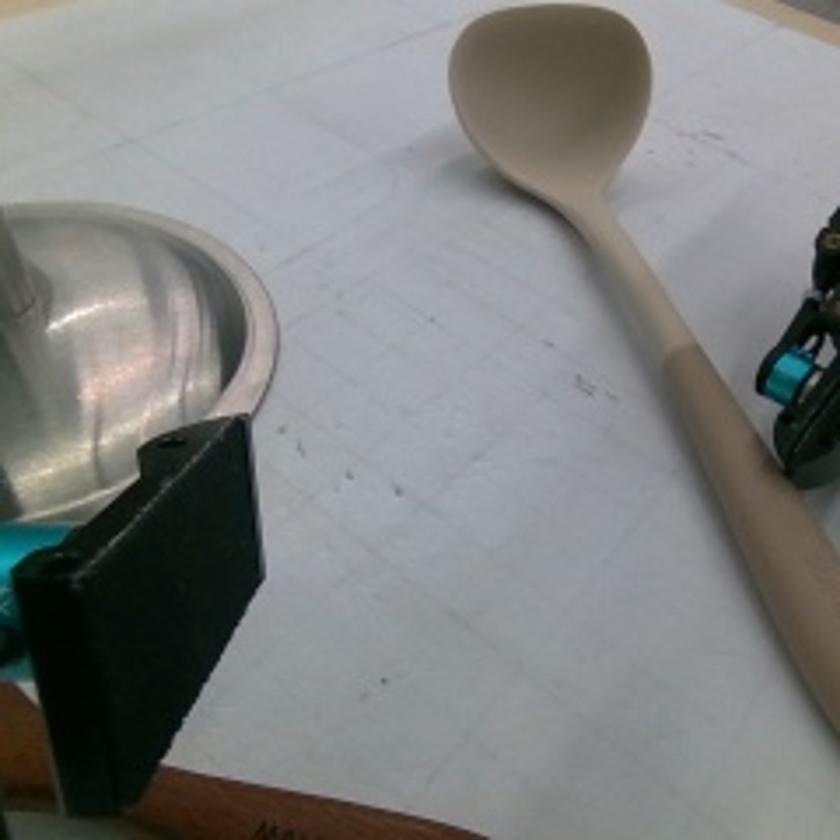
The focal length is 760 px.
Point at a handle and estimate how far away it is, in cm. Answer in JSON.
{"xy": [834, 638], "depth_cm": 18.0}
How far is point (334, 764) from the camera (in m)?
0.16
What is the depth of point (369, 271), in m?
0.27
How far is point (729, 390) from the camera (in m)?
0.23
